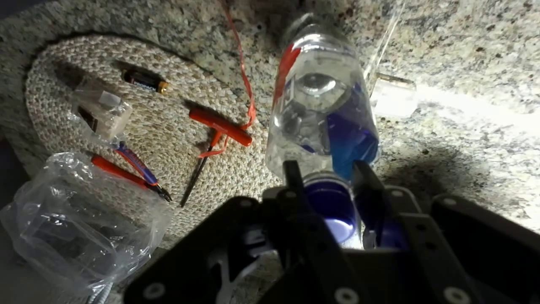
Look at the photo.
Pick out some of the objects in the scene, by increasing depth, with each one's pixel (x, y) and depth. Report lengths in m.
1. red ribbon: [251, 112]; 0.324 m
2. battery: [145, 81]; 0.335 m
3. plastic-wrapped small box: [102, 115]; 0.349 m
4. woven placemat: [159, 129]; 0.397 m
5. clear plastic bag: [85, 228]; 0.403 m
6. pliers: [149, 181]; 0.462 m

